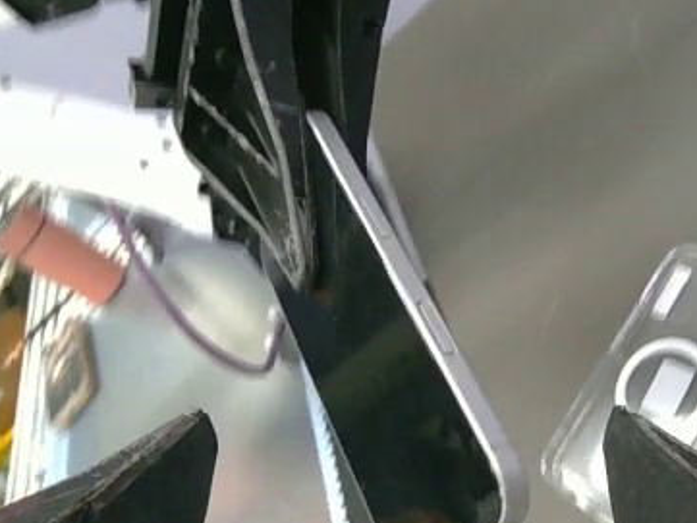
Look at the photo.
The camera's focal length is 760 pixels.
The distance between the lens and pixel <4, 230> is 85.2 centimetres.
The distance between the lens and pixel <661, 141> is 45.8 centimetres.
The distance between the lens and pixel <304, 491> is 54.1 centimetres.
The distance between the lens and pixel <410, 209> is 60.8 centimetres.
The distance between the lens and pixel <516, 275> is 49.4 centimetres.
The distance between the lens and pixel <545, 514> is 39.7 centimetres.
